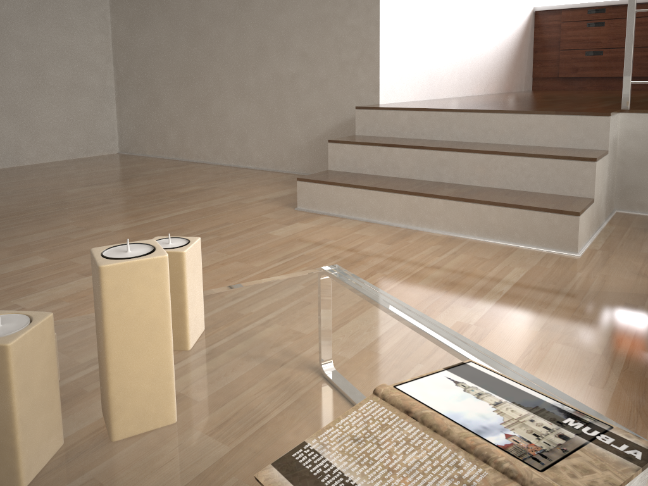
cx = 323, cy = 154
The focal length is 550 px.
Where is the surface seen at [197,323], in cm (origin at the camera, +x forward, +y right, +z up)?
(76, -17, -23)

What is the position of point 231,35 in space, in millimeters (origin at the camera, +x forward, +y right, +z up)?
(3703, -615, 792)

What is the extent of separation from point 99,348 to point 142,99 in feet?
13.2

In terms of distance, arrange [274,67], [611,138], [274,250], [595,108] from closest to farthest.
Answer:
[274,250], [611,138], [595,108], [274,67]

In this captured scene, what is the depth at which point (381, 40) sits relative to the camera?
10.1ft

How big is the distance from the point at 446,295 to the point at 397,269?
9.5 inches

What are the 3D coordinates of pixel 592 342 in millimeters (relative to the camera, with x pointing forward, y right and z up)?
(1261, 612, -429)

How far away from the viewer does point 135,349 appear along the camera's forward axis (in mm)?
548

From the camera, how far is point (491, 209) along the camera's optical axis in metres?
2.02

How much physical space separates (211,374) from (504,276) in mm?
1221

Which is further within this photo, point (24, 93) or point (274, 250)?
point (24, 93)

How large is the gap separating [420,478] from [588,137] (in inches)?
83.1

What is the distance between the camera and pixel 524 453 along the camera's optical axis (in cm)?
45

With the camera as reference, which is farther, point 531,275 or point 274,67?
point 274,67

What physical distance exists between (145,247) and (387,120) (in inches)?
90.1

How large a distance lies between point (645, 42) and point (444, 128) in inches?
130

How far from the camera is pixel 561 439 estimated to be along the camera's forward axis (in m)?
0.48

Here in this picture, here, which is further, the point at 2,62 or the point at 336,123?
the point at 2,62

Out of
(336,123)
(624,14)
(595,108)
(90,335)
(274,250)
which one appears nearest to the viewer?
(90,335)

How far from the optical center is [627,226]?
7.28 ft

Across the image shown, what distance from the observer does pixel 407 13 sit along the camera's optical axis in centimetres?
329

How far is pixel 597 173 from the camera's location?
2050 millimetres

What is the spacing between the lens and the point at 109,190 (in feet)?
10.1
